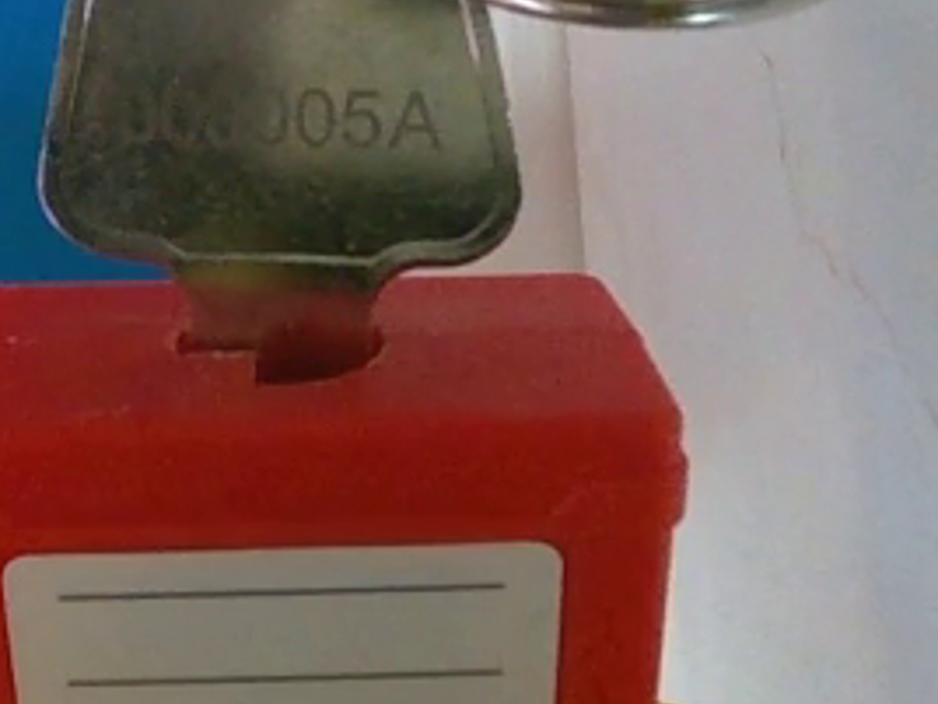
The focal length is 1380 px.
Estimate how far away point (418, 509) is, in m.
0.064
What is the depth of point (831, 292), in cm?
35.4
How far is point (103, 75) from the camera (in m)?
0.073
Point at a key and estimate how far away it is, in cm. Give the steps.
Pixel: (278, 120)
Edge pixels: (60, 57), (508, 132)
Size in the image = √((508 − 60)² + (132 − 57)²) = 454 px
Physical size ≈ 2.4 cm
Distance = focal length × physical size / size in the image = 1380 × 2.4 / 454 = 7.3 cm
